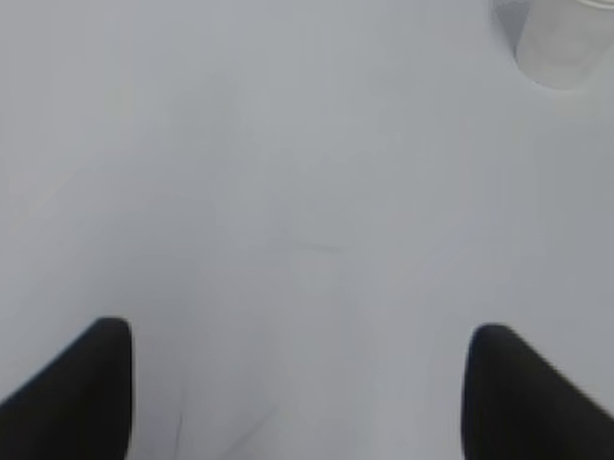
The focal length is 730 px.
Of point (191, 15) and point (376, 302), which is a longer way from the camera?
point (191, 15)

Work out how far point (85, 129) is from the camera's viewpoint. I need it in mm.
443

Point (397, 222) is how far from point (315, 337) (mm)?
89

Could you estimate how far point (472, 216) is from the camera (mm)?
436

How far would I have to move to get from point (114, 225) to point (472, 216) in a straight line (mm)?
208

